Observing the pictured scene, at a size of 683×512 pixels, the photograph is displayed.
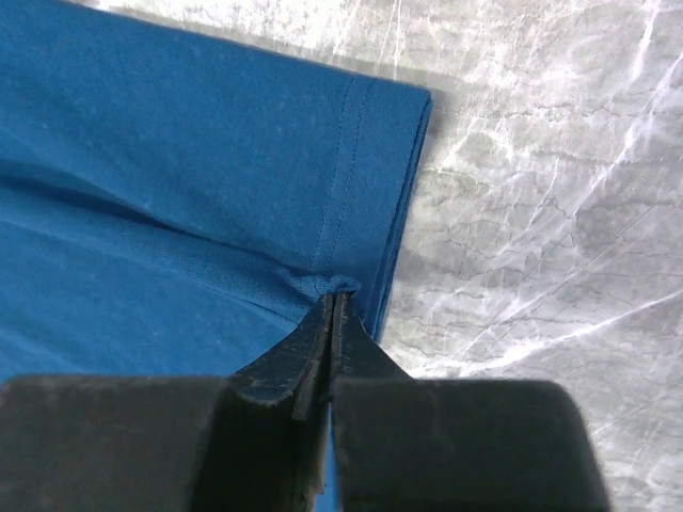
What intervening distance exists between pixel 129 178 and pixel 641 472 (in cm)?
27.1

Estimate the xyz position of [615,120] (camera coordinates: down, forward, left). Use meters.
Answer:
(-0.043, 0.134, -0.086)

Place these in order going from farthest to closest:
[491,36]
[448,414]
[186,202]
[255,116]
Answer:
1. [186,202]
2. [255,116]
3. [491,36]
4. [448,414]

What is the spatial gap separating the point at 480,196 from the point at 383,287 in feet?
0.172

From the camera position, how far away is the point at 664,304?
159mm

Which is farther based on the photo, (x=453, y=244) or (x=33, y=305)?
(x=33, y=305)

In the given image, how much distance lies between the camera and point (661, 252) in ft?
0.492

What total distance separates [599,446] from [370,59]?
7.95 inches

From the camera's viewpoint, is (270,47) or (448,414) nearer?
(448,414)

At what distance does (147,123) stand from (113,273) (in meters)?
0.085

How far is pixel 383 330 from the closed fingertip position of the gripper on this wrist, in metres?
0.051

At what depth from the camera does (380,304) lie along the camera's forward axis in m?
0.179

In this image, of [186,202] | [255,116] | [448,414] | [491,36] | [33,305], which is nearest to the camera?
[448,414]

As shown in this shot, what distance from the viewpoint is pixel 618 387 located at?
0.180m

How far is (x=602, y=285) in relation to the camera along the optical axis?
0.161 meters

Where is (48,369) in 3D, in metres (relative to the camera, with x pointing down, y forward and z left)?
(0.071, 0.253, 0.184)

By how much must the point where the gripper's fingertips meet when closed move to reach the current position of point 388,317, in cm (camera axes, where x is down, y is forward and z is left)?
(1.0, 4.1, -2.3)

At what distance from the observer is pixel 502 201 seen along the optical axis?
15.5 cm

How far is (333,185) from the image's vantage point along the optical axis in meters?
0.158

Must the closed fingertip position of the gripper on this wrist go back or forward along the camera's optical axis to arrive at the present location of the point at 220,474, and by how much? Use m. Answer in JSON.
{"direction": "back", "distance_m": 0.115}

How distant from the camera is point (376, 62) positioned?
14.2 cm

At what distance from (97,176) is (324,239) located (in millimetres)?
103

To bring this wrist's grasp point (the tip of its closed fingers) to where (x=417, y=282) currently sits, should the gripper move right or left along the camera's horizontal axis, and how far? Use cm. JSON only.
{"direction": "right", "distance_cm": 3.4}

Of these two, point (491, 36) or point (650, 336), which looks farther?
point (650, 336)

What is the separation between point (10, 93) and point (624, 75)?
0.747 feet

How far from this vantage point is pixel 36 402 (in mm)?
33

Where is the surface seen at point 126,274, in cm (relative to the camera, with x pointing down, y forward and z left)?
(1.0, 20.7, 11.1)
